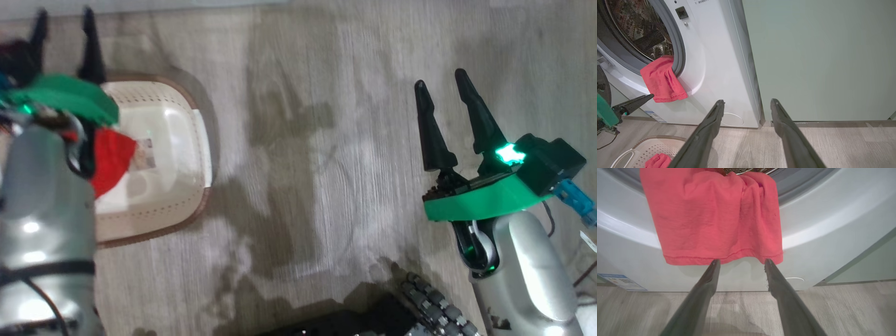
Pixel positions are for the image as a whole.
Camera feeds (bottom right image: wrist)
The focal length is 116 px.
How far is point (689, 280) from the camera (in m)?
0.288
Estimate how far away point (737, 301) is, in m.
0.390
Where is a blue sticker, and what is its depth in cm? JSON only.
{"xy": [622, 281], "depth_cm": 28.2}
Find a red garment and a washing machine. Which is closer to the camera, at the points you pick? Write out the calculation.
Red garment: at (713, 214), depth ≈ 14.7 cm
Washing machine: at (830, 226), depth ≈ 17.4 cm
Depths: 14.7 < 17.4
Closer to the camera: red garment
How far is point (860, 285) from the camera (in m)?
0.489
